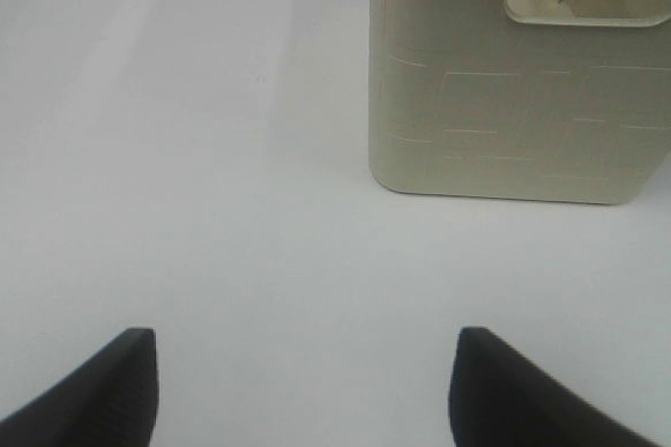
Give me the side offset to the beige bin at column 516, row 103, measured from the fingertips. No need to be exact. Something like 6 in right.
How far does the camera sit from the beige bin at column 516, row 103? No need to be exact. Its depth is about 15 in.
